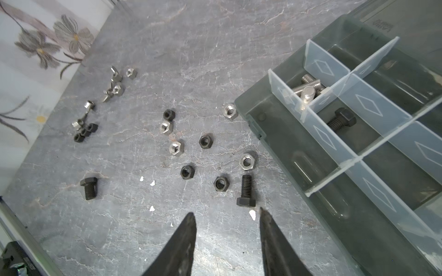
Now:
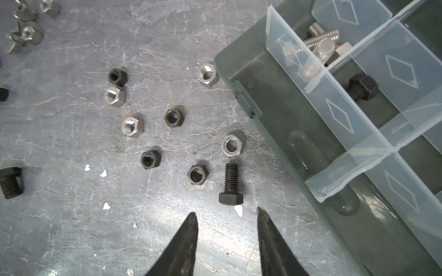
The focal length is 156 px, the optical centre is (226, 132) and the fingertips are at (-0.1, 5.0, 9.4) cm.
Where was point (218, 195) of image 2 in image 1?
[236, 200]
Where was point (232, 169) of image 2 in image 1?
[247, 179]
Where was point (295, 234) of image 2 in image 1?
[300, 238]
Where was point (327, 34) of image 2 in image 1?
[312, 83]
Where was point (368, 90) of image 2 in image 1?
[347, 119]
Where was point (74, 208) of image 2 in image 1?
[129, 209]
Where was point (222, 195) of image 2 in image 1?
[239, 199]
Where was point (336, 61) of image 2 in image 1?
[313, 100]
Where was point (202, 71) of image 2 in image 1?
[226, 109]
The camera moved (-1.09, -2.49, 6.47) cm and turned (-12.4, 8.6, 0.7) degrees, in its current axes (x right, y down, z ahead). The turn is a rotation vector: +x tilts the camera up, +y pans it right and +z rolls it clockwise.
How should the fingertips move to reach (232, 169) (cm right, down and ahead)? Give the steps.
Same point in image 1: (247, 179)
Lens distortion: small, but non-square pixels can throw off triangulation
Depth ~ 17.2 cm
Right of the camera ~ 0.6 cm
Down from the camera ~ 3.8 cm
From the fingertips = (right, down, depth) - fingertips = (0.6, 3.8, 17.2) - (-0.1, 5.0, 9.4) = (0.7, -1.2, 7.8) cm
Between the fingers? no
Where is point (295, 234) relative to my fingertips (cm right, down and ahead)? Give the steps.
Same point in image 1: (300, 238)
Lens distortion: small
Corrected for the turn = (300, 238) rotated by (12.4, -8.6, -0.7) degrees = (268, 190)
Shift in y = 190 - 234 = -44 px
Pixels from centre = 190 - 132 = 58 px
Depth = (focal length * move down - pixels from centre * move ahead) / shift = (156 * (-2.49) - 58 * 6.47) / (-44) = (-388.44 - 375.26) / (-44) = -763.7 / (-44) = 17.4 cm
Right of the camera ~ 7.6 cm
Down from the camera ~ 10.7 cm
From the fingertips = (right, down, depth) - fingertips = (7.6, 10.7, 17.4) - (-0.1, 5.0, 9.4) = (7.7, 5.7, 8.0) cm
Between the fingers? no
